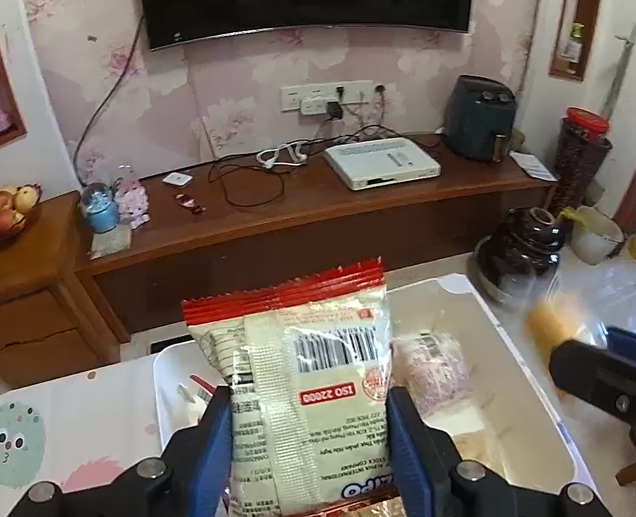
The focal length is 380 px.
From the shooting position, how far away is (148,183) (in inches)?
46.52

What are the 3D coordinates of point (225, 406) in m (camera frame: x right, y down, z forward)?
(-0.025, 0.040, 0.096)

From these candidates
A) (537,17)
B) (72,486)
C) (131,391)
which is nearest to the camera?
(72,486)

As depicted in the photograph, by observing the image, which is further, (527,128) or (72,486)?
(527,128)

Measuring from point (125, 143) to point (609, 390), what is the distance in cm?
130.6

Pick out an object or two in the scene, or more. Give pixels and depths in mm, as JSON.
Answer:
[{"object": "wooden TV cabinet", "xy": [309, 228], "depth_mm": 1096}, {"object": "barcode", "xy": [337, 350], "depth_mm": 106}, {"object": "white snack bin", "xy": [545, 421], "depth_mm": 258}]

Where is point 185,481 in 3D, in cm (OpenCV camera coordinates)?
(-2.9, 4.7, 6.8)

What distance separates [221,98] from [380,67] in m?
0.551

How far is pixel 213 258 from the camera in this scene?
3.476ft

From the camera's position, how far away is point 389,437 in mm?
97

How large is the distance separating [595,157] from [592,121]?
156 millimetres

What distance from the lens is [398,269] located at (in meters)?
1.382

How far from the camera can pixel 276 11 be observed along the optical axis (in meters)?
0.932

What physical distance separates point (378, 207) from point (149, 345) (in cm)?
84.9

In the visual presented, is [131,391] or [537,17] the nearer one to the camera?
[131,391]

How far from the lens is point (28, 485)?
0.875 feet

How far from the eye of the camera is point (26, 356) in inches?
34.24

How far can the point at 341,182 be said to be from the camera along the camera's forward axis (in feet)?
3.813
